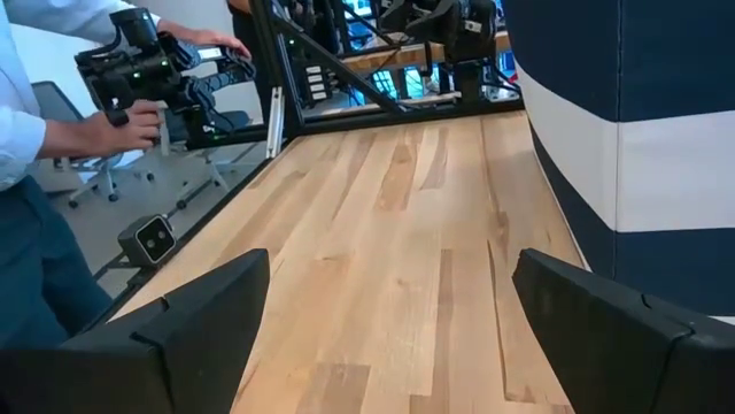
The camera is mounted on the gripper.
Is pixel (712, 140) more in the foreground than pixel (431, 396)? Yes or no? yes
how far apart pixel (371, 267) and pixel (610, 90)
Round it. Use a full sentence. The vector from pixel (371, 267) to pixel (610, 90) has a length of 27 centimetres.
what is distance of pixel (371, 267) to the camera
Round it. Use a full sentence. From the look of it, pixel (371, 267) is 39 centimetres from the camera.
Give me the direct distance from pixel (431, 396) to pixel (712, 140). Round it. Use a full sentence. The segment joining pixel (431, 396) and pixel (712, 140) has a length of 21 centimetres.
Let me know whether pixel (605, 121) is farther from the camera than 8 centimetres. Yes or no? yes
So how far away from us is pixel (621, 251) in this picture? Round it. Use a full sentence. The distance between the lens and pixel (621, 251) is 21 centimetres.
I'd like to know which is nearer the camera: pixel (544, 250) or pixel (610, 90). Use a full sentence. The nearer to the camera, of pixel (544, 250) and pixel (610, 90), is pixel (610, 90).
